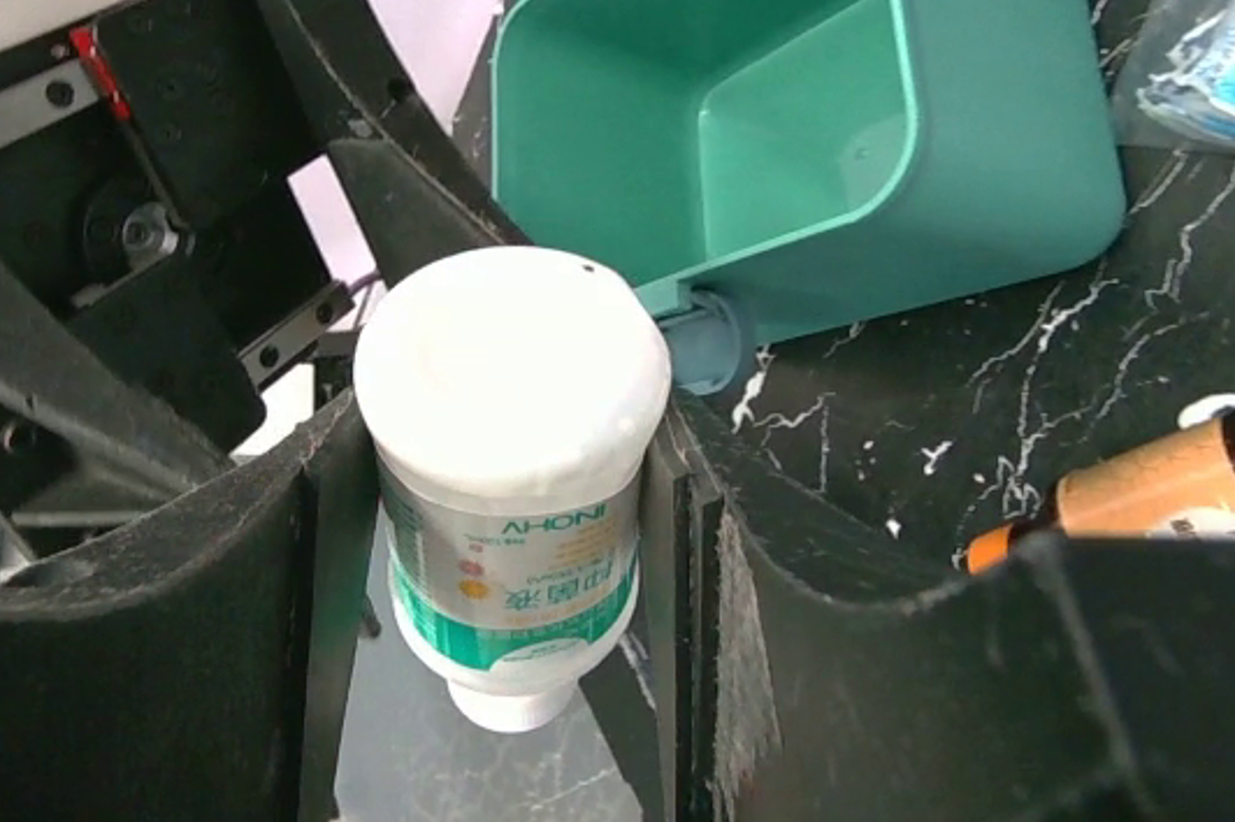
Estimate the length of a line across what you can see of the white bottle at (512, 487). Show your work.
Real size ≈ 3.6 cm
Edge pixels: (388, 510), (639, 465)
Size in pixels = √((639 − 388)² + (510 − 465)²) = 255 px
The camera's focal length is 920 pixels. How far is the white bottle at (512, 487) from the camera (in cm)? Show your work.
Depth = focal length × real size / size in pixels = 920 × 3.6 / 255 = 13.0 cm
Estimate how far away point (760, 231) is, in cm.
43.8
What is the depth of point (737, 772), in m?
0.071
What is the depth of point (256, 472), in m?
0.100
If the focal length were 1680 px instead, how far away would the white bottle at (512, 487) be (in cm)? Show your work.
Depth = focal length × real size / size in pixels = 1680 × 3.6 / 255 = 23.7 cm
